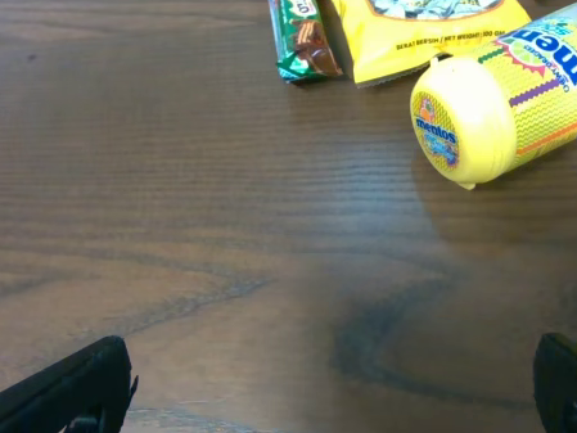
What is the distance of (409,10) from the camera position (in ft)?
0.729

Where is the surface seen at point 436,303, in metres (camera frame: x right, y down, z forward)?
(0.064, 0.038, 0.176)

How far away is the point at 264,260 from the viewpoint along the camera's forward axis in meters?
0.202

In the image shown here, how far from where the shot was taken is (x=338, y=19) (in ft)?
0.880

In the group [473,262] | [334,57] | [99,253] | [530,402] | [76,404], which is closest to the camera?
[76,404]

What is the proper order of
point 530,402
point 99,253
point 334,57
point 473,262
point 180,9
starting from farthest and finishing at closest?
point 180,9 → point 334,57 → point 99,253 → point 473,262 → point 530,402

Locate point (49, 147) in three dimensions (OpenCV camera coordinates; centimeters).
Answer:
(-14.3, -4.2, 26.3)

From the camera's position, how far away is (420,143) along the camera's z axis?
19.6cm

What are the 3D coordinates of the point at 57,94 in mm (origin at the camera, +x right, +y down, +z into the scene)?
(-150, -80, 284)

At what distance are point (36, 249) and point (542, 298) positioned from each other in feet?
0.814

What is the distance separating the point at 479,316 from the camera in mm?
170

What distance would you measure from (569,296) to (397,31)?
0.506ft

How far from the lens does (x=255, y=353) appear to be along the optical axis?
0.182 m

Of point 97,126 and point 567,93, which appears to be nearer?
point 567,93

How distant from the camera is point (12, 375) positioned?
0.200 meters

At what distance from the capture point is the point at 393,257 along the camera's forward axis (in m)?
0.189

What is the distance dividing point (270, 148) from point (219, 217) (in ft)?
0.157

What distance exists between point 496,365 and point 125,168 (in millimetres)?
213

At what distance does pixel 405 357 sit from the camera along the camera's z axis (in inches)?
6.65

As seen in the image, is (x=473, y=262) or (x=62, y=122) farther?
(x=62, y=122)

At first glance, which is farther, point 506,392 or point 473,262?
point 473,262

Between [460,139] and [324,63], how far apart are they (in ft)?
0.336

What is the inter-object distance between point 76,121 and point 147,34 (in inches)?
3.16
